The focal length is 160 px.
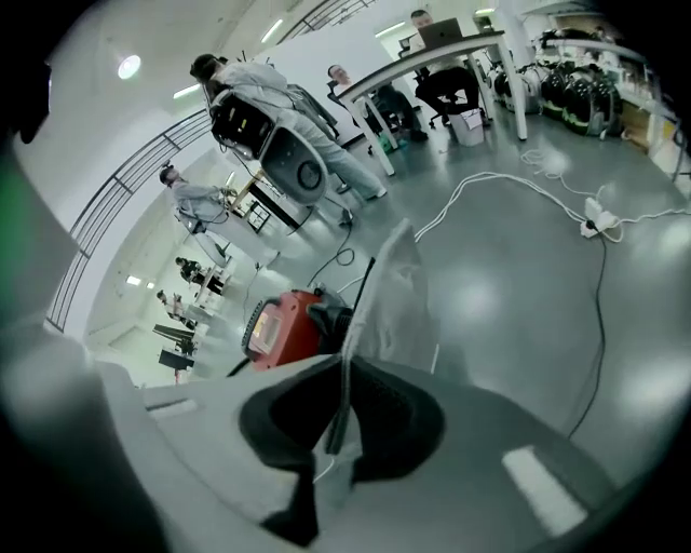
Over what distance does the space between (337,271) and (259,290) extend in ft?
3.806

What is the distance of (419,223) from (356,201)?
2.419 feet

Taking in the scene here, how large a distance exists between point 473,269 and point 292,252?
155.4 cm

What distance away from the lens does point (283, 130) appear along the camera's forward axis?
0.641 m

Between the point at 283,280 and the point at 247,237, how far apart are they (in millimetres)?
715

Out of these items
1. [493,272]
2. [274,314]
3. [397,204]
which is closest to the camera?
[274,314]

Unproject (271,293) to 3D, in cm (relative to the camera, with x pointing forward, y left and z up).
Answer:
(146.8, 71.2, -16.8)

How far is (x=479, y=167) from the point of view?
2.356 ft

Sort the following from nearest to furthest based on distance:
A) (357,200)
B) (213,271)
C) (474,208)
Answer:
1. (474,208)
2. (357,200)
3. (213,271)

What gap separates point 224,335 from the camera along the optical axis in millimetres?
1836

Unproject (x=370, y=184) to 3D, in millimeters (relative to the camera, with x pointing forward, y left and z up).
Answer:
(1105, -183, 679)

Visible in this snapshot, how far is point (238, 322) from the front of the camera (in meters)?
1.688

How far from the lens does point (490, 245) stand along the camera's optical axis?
51.9 centimetres

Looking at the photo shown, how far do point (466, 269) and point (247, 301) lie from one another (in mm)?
2087

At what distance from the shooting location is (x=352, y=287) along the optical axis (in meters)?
0.878

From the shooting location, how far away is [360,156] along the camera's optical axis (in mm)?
2140

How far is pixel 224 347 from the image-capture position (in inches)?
65.18

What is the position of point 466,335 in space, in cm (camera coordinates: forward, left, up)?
(44.3, -39.5, -19.5)

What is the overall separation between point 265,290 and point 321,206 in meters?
1.041

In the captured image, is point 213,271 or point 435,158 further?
point 213,271

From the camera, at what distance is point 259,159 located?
0.750m

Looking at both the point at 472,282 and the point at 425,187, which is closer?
the point at 472,282

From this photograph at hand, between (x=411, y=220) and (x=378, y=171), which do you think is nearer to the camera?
(x=411, y=220)
